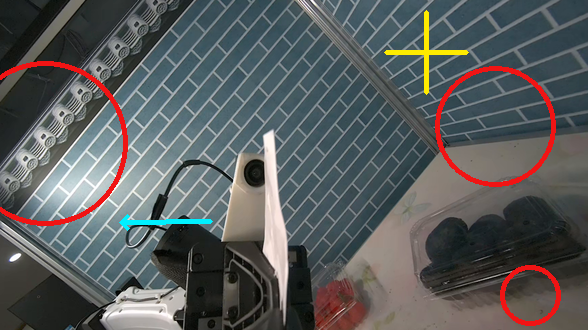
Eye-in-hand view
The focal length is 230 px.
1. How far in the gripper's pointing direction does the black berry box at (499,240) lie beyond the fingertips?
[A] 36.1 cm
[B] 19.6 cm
B
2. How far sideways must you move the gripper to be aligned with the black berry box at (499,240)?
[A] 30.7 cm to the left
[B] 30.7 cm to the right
B
